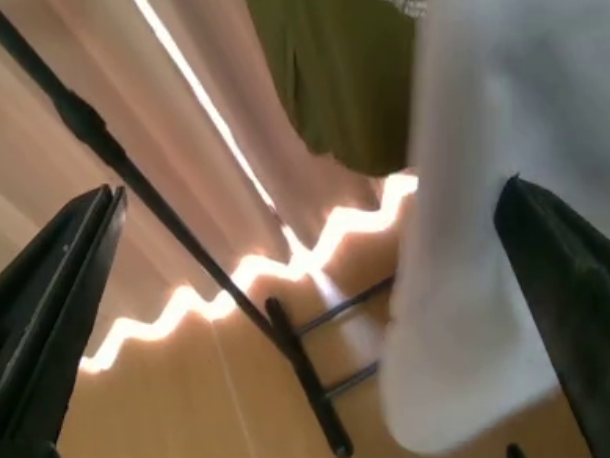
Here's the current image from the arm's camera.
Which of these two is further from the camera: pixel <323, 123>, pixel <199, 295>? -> Pixel <199, 295>.
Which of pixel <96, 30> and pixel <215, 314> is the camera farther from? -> Pixel <215, 314>.
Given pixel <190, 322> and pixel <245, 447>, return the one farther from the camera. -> Pixel <190, 322>.
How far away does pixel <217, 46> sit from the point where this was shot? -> Roughly 73.1 cm.
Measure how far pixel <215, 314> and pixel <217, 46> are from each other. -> Roughly 70.4 cm.
